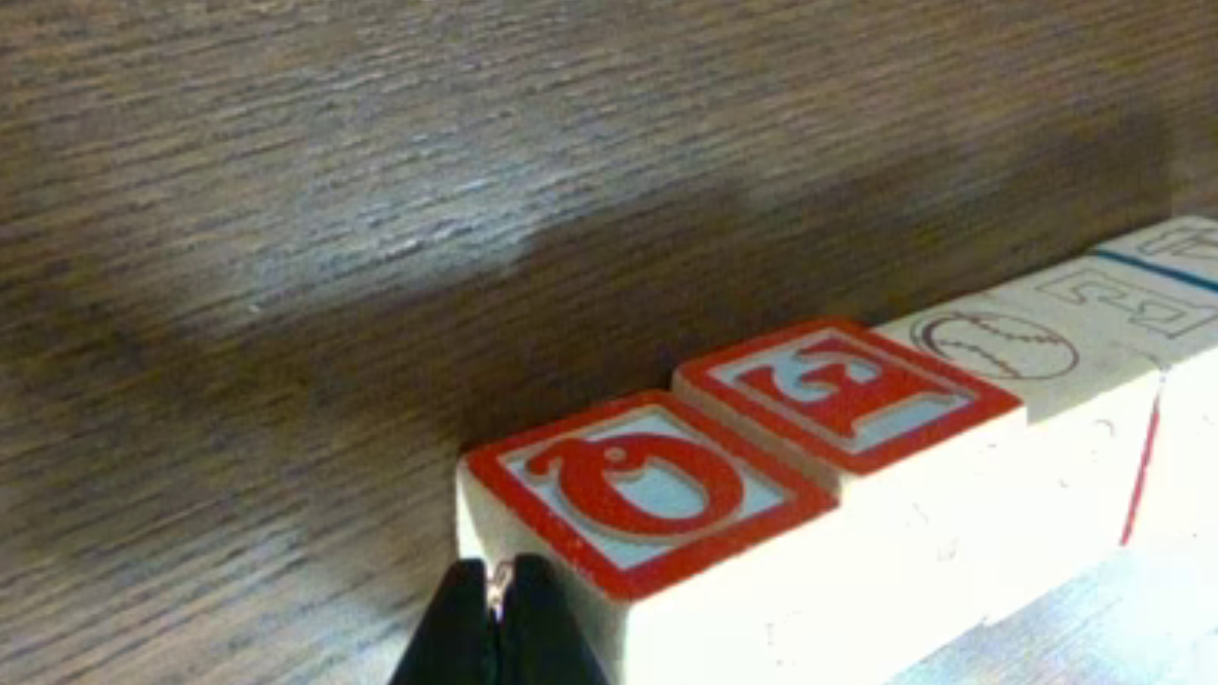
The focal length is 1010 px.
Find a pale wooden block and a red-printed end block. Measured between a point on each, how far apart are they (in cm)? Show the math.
Pale wooden block: pixel (1056, 489), depth ≈ 12.2 cm
Red-printed end block: pixel (646, 495), depth ≈ 10.1 cm
Offset across the image ≈ 5.3 cm
Depth offset = 12.2 - 10.1 = 2.1 cm
Straight-line distance = sqrt(offset across the image^2 + depth offset^2) = sqrt(5.3^2 + 2.1^2) = 5.7 cm
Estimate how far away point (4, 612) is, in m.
0.089
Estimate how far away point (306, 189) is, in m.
0.092
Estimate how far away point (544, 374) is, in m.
0.114
